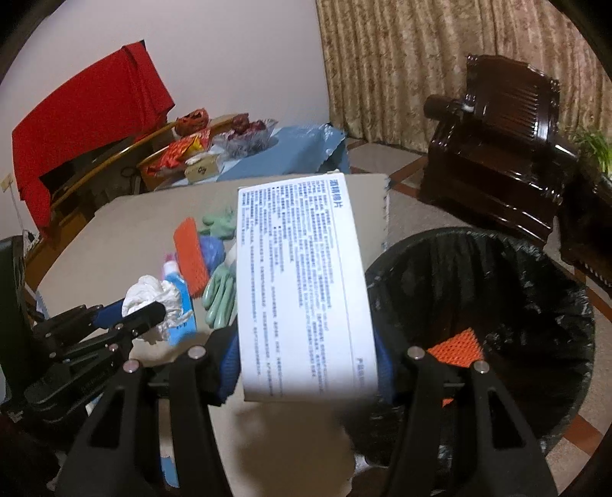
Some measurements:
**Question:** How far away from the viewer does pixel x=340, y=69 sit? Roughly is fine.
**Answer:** That's 188cm.

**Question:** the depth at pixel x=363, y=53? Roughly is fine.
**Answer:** Looks like 156cm.

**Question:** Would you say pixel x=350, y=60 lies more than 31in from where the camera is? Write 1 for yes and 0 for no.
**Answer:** 1

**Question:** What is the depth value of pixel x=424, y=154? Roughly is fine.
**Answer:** Around 178cm.

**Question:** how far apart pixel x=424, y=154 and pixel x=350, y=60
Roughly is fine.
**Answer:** Roughly 120cm in a straight line.

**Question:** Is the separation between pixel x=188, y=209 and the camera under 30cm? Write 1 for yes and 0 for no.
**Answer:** 0

